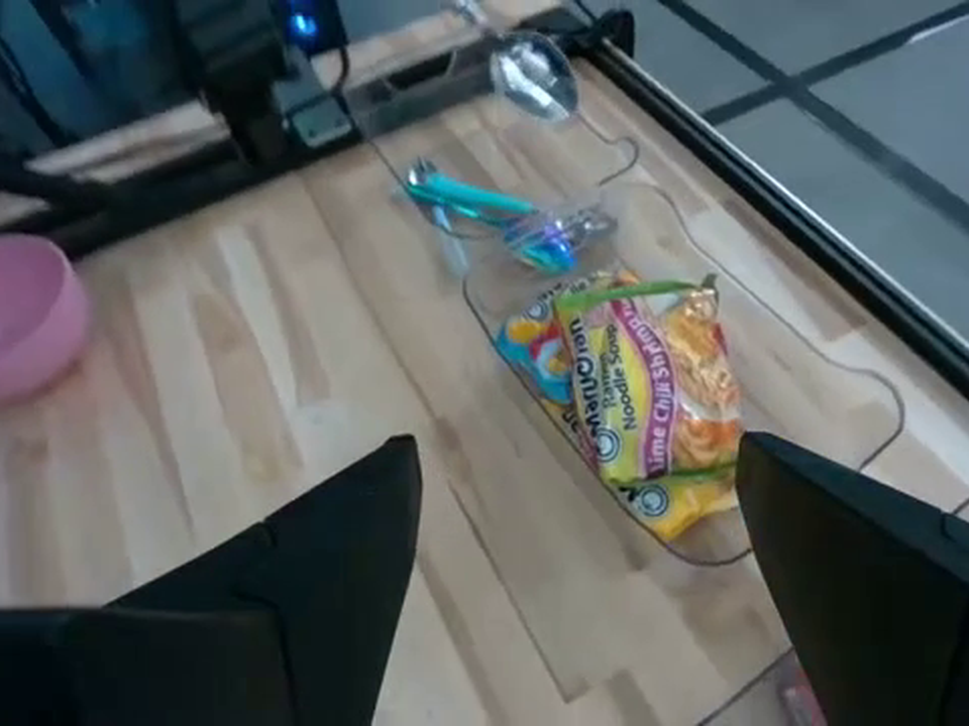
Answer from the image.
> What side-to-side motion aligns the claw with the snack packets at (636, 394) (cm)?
right by 5.2 centimetres
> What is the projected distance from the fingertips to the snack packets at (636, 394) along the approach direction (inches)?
10.9 inches
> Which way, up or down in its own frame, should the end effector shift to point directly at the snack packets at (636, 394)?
down
